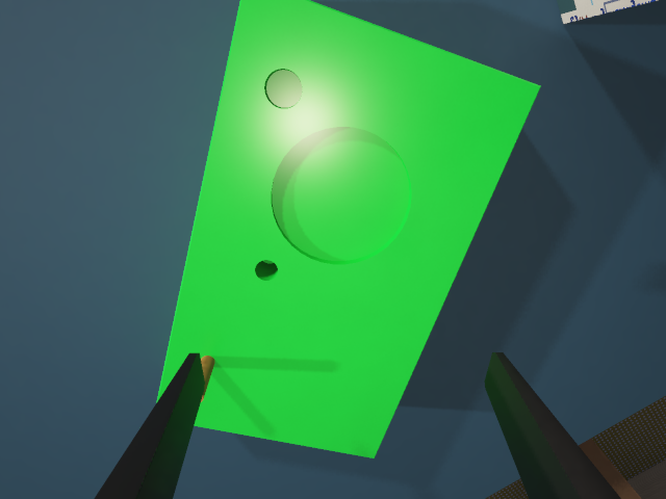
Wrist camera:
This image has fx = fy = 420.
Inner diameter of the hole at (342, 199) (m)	0.054
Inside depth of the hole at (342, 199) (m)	0.004
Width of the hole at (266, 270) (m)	0.009
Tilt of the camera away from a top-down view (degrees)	21
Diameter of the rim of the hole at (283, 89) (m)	0.013
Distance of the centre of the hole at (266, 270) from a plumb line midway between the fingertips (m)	0.029
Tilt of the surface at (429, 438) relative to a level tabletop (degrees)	0
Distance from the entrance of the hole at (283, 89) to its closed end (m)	0.009
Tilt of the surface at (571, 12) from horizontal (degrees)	90
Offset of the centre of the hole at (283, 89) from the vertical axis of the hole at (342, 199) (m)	0.044
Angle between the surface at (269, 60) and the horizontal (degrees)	0
